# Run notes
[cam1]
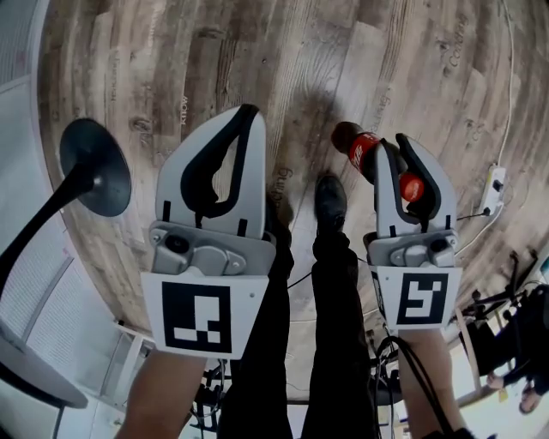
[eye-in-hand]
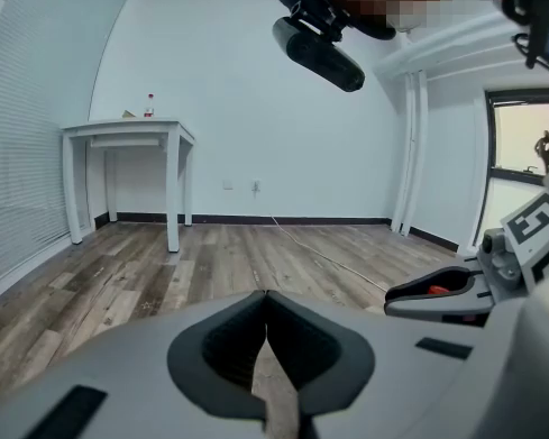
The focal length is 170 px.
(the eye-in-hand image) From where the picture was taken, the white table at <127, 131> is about 0.65m away.
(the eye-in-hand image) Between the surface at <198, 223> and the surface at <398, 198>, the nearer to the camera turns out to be the surface at <198, 223>.
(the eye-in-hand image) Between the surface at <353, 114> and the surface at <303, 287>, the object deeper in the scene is the surface at <353, 114>.
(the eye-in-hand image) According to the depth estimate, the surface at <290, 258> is 1.06m from the camera.
